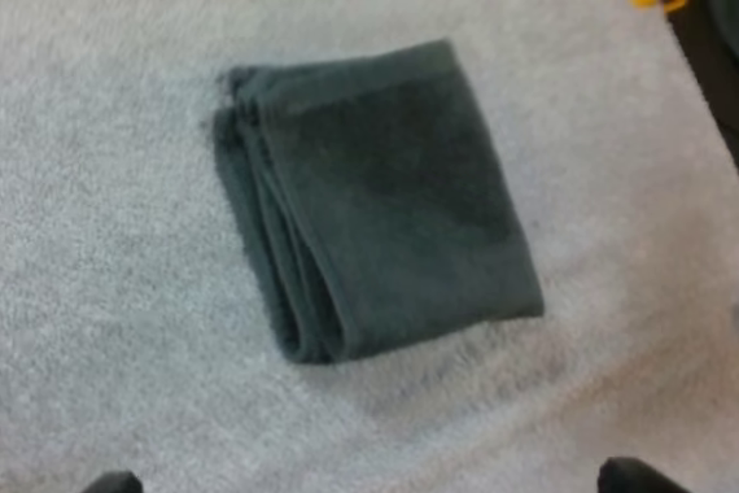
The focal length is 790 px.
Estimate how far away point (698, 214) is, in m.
0.55
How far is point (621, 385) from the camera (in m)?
0.46
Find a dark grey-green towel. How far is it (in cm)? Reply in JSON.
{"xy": [359, 165], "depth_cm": 37.9}
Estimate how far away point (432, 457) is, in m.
0.37
